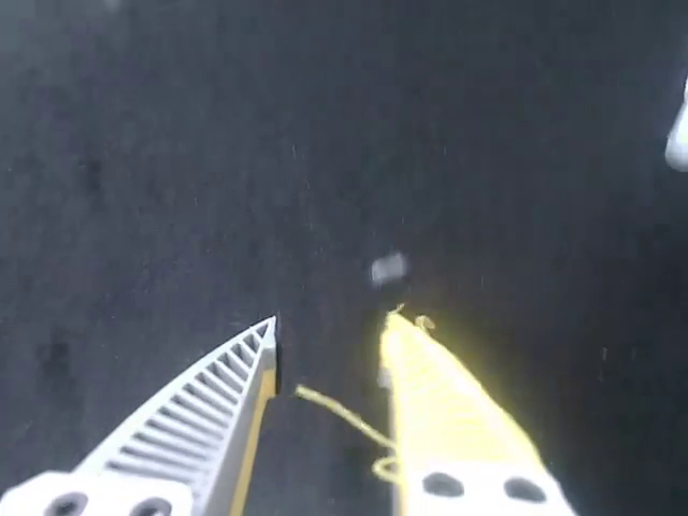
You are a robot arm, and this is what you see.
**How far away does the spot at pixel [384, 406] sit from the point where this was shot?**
16 cm

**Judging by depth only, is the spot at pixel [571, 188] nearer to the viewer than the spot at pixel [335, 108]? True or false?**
true

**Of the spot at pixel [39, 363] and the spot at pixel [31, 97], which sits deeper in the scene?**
the spot at pixel [31, 97]

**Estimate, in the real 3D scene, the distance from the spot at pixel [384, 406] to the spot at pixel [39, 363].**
13 cm

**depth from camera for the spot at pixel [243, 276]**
18 cm

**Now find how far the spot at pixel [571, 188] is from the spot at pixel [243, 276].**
12 cm

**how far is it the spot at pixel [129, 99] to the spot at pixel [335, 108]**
10 cm

